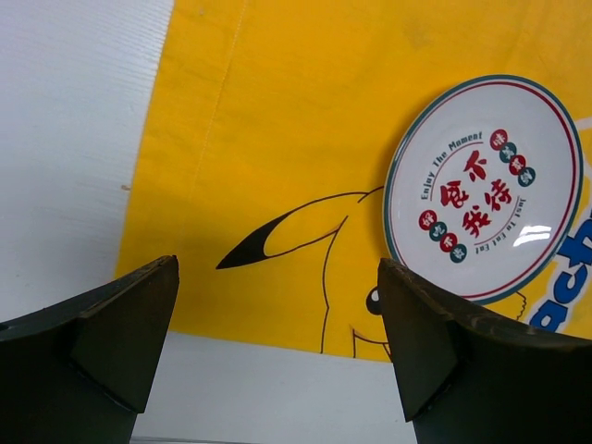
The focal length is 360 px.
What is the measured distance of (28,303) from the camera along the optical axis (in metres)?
0.26

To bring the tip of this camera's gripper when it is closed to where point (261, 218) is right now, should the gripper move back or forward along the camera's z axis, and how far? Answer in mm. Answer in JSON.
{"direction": "forward", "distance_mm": 135}

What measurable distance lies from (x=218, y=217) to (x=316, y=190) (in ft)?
0.26

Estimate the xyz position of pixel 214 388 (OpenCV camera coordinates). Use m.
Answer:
(-0.064, 0.141, 0.311)

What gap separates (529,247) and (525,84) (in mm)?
149

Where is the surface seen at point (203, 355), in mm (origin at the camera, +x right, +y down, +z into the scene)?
(-71, 108, 301)

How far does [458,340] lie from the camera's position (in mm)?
78

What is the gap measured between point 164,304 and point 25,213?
0.589ft

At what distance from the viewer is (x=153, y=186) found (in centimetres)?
26.1

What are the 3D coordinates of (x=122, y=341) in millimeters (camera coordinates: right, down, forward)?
(-47, 33, 102)

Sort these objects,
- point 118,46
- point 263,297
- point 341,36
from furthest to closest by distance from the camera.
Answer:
1. point 263,297
2. point 341,36
3. point 118,46

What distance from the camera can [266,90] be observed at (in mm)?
263

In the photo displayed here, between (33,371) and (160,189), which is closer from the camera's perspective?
(33,371)

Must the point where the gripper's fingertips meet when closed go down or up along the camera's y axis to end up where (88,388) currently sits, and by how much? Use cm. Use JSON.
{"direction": "down", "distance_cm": 2.2}

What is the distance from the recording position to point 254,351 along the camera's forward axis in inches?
12.25

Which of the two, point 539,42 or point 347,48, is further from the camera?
point 539,42

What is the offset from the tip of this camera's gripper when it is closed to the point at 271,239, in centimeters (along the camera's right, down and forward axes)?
(-0.9, -0.6, 14.1)

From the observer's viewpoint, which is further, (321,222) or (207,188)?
(321,222)

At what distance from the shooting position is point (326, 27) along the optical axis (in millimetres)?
263

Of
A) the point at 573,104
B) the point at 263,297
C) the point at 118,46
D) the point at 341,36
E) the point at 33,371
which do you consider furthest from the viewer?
the point at 573,104

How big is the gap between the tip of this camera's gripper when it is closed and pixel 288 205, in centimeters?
14.2

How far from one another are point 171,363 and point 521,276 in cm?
32.6

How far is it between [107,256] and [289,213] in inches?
5.48

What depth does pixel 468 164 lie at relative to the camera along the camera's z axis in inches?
12.41

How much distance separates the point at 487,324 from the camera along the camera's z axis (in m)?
0.08

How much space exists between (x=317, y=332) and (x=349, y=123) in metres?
0.18

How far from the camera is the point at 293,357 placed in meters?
0.32
